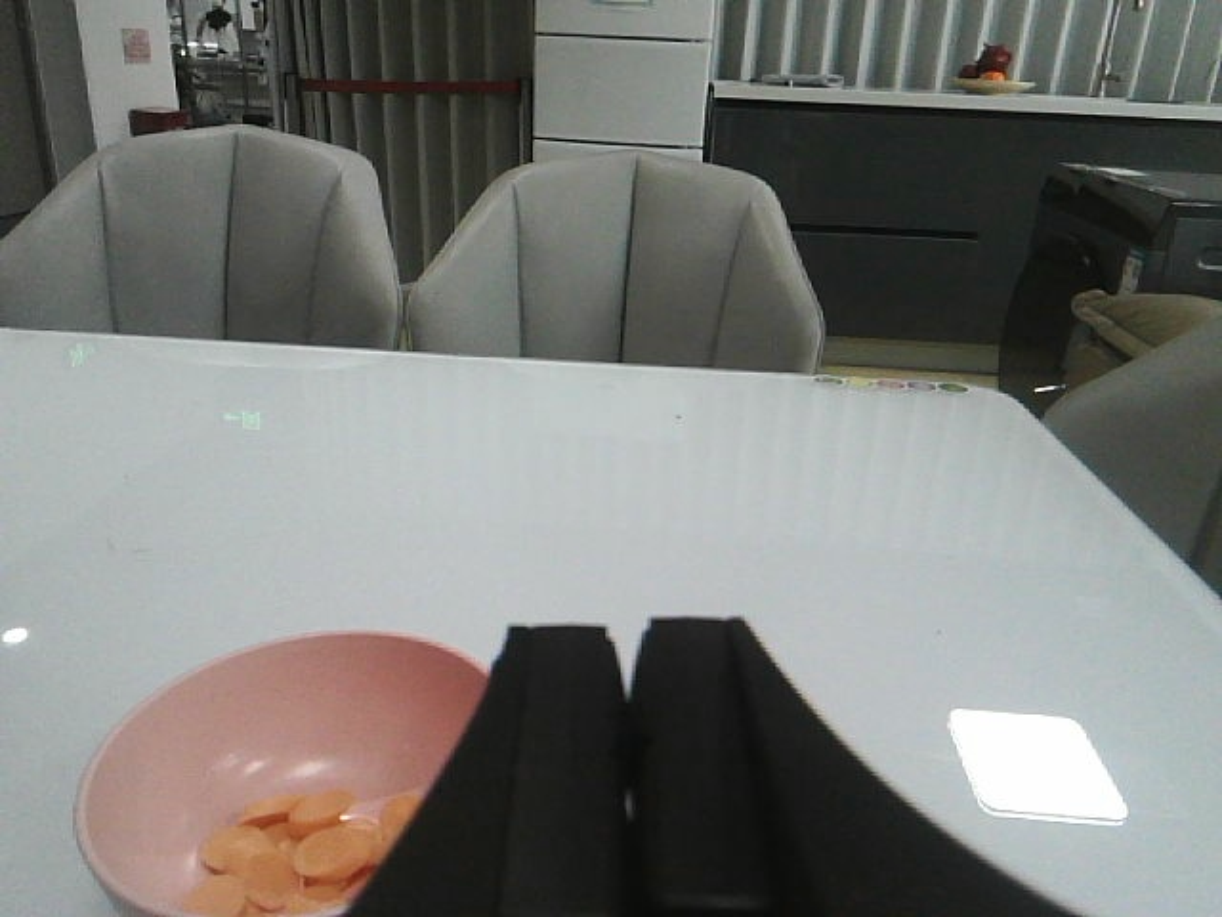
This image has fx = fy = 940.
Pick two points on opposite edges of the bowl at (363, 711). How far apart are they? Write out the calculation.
Real size ≈ 13.3 cm
Edges: (82, 849), (457, 652)
Size in the image = √((457 − 82)² + (849 − 652)²) = 424 px
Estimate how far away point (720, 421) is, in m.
0.774
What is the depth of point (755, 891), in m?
0.078
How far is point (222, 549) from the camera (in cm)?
54.2
